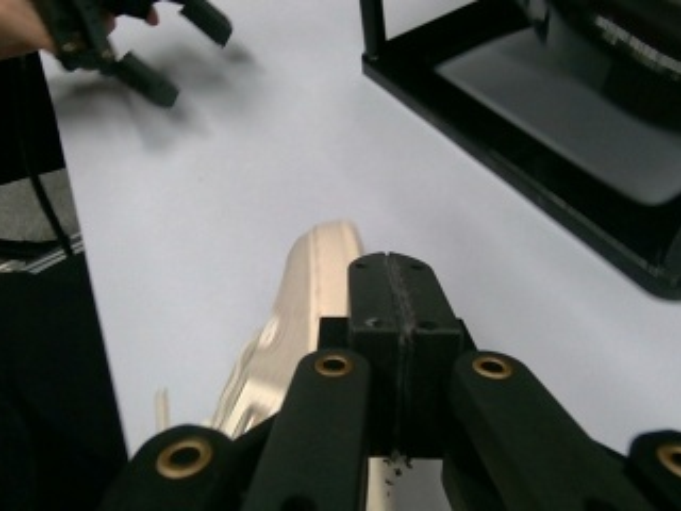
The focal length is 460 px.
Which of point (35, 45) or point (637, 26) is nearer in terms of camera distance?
point (637, 26)

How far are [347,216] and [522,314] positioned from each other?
0.108m

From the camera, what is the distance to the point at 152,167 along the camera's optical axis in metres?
0.326

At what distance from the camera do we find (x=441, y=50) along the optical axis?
1.146 feet

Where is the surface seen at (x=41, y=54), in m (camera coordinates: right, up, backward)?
(-0.305, 0.205, -0.468)

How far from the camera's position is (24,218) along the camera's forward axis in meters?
1.309

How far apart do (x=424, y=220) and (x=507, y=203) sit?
0.046 metres

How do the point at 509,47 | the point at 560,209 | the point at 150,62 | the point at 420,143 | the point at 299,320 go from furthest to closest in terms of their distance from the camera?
the point at 150,62
the point at 509,47
the point at 420,143
the point at 560,209
the point at 299,320

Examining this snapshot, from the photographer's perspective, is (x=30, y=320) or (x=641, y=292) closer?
(x=641, y=292)

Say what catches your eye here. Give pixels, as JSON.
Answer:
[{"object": "pale shoe", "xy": [301, 320]}]

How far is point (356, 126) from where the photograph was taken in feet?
1.034

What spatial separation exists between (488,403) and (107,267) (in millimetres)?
262

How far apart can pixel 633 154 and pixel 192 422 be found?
0.270 metres

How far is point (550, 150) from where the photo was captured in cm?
25.4

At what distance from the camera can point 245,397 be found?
0.133m

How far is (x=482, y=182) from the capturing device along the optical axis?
26.4 cm

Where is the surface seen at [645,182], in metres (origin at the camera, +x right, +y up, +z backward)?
(0.162, 0.039, -0.245)

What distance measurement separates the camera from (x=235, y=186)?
11.75 inches
